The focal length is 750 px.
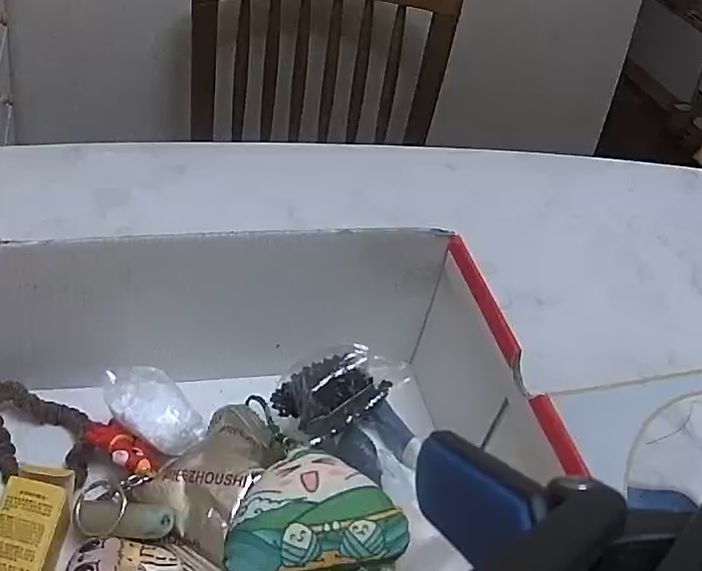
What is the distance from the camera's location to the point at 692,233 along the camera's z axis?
70.1cm

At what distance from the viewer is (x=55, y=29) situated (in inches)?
44.09

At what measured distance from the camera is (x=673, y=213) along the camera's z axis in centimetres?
72.0

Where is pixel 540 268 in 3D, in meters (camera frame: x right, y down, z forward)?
(0.157, -0.013, 0.602)

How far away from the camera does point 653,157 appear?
100.54 inches

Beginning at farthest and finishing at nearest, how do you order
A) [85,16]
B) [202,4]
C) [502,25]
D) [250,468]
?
[502,25]
[85,16]
[202,4]
[250,468]

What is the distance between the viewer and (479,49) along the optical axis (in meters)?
1.405

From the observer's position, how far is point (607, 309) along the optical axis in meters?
0.578

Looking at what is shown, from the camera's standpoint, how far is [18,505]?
31.5 centimetres

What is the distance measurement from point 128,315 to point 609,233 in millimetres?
458

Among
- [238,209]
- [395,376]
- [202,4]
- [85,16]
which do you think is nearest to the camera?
[395,376]

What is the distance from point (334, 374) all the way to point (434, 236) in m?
0.100

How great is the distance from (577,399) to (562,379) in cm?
1.9

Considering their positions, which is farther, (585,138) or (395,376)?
(585,138)

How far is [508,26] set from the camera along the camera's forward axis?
4.571ft

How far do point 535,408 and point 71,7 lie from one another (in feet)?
3.501

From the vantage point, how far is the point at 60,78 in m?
1.180

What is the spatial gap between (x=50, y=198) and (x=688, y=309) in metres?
0.543

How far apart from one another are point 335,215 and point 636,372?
270 mm

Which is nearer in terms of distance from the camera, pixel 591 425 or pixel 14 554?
pixel 14 554

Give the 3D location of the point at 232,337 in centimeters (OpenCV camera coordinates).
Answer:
(-6.8, 3.0, 42.6)

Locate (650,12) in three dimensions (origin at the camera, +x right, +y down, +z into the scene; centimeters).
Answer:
(134.9, -113.2, 288.3)

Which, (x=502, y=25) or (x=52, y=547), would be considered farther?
(x=502, y=25)
